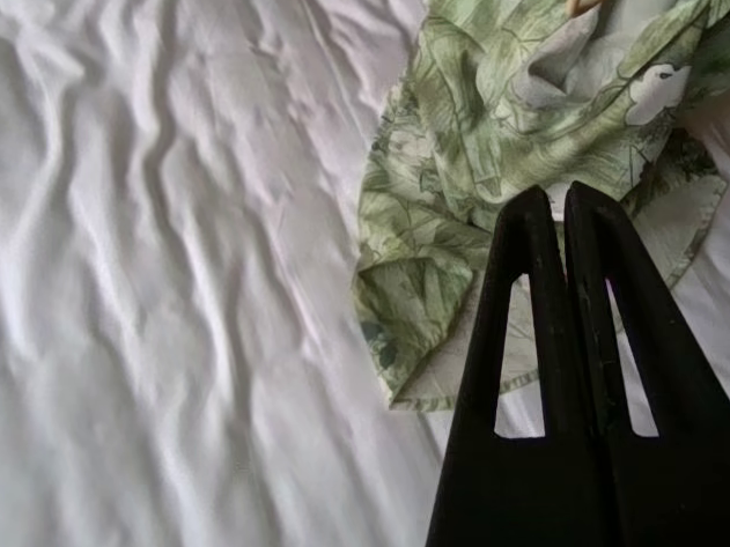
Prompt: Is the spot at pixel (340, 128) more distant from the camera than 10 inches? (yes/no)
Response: yes

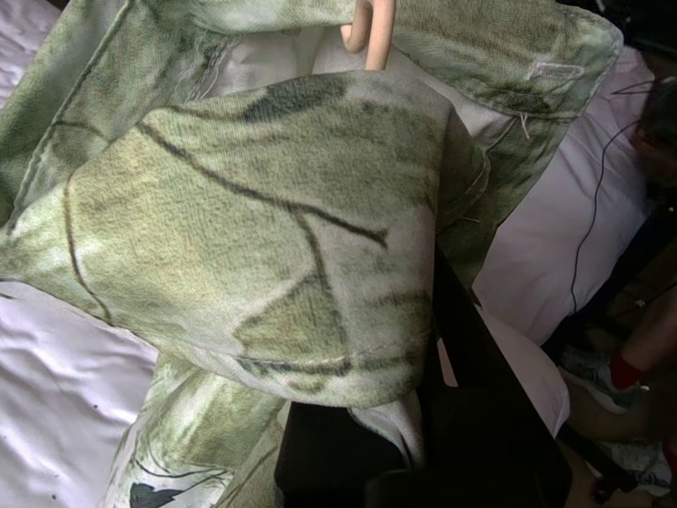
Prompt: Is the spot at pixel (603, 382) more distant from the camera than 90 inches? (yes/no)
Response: no

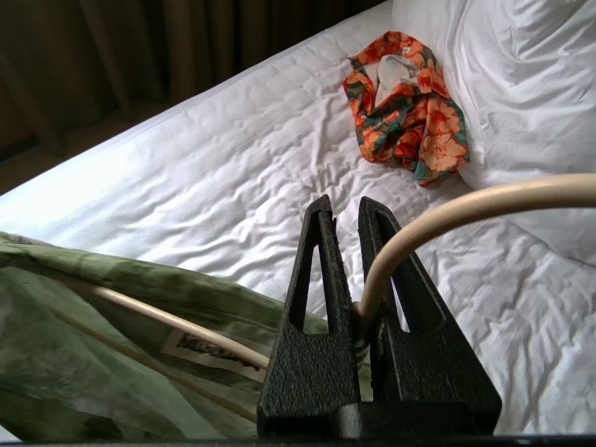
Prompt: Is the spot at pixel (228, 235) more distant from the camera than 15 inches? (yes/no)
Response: yes

